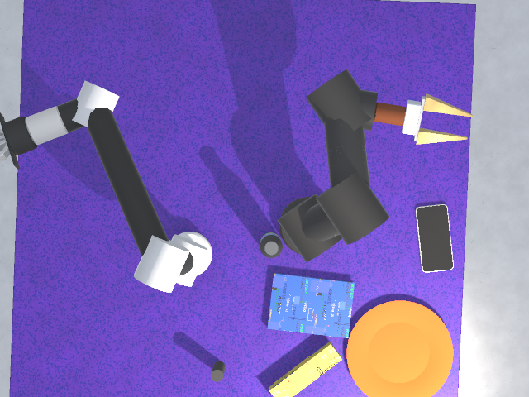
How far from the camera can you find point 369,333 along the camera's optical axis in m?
1.92

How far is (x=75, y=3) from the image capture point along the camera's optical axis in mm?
1908

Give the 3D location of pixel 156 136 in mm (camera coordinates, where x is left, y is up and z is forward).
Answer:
(259, 150, 1914)

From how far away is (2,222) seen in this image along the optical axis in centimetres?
258.1

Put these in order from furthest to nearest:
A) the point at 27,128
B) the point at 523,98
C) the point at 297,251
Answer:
the point at 523,98 > the point at 297,251 > the point at 27,128

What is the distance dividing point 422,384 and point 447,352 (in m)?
0.10

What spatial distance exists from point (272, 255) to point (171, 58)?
1.754 feet

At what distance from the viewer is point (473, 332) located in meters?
2.59

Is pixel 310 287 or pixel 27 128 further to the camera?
pixel 310 287

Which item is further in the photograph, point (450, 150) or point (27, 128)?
point (450, 150)

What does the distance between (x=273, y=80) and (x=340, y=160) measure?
0.38m

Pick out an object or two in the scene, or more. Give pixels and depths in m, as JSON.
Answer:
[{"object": "cylinder", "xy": [218, 371], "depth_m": 1.835}, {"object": "phone", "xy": [434, 238], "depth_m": 1.910}]

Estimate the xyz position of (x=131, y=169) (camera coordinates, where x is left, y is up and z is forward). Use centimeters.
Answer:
(27.3, 6.0, 163.1)

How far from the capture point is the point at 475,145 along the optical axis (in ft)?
8.46

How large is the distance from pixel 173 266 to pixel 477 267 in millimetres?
1360

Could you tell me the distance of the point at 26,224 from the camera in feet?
6.29

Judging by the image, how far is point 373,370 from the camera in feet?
6.30

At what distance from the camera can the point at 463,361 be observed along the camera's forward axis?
101.97 inches
